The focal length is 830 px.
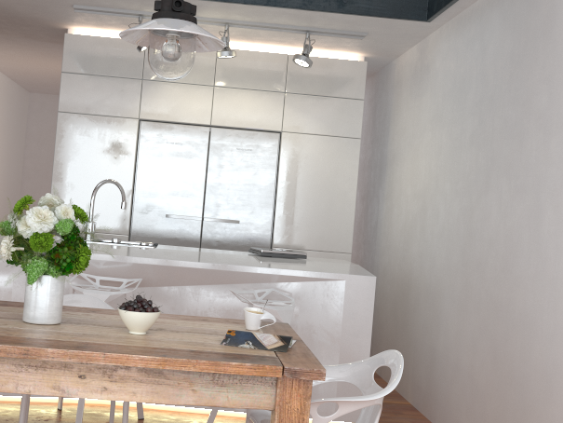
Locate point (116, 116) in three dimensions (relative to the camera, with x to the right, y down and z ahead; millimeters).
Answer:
(-1293, -742, 6403)

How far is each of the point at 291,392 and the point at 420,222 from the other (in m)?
3.37

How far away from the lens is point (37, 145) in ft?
35.4

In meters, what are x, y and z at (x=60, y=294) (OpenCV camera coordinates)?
(-0.75, 0.28, 2.78)

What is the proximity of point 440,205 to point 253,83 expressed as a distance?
2.00 meters

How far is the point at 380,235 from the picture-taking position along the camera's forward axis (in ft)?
22.3

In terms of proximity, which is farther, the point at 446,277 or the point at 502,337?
the point at 446,277

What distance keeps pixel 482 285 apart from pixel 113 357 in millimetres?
2567

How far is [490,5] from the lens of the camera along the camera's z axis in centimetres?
463

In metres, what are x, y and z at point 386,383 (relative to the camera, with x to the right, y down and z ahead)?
(0.77, 1.26, 6.17)

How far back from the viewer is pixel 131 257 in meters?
4.51

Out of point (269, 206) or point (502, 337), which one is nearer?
point (502, 337)

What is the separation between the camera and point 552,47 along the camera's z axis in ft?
12.4

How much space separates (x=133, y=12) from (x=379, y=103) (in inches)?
97.2

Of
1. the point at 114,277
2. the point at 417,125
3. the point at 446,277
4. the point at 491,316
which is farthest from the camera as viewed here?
the point at 417,125

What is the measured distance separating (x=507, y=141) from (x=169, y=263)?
189 cm

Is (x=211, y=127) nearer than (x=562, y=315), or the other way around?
(x=562, y=315)

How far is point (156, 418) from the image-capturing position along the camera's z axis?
4.51 m

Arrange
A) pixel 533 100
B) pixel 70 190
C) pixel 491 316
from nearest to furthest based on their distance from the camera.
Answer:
pixel 533 100 < pixel 491 316 < pixel 70 190

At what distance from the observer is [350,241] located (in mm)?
6594

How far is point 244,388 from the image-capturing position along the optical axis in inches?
96.5

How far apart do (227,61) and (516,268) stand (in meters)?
3.27

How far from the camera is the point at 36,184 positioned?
10.8 meters
